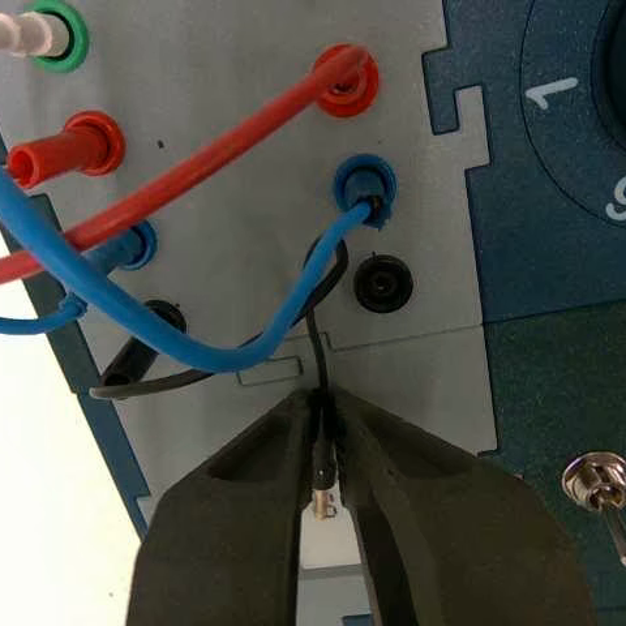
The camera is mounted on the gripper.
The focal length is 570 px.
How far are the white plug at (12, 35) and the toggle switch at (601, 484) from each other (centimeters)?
Close to 16.3 cm.
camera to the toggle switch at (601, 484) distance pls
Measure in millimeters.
Estimated at 141 mm.
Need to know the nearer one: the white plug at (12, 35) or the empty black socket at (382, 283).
The white plug is closer to the camera.
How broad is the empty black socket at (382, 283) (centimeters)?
1.3 cm, roughly.
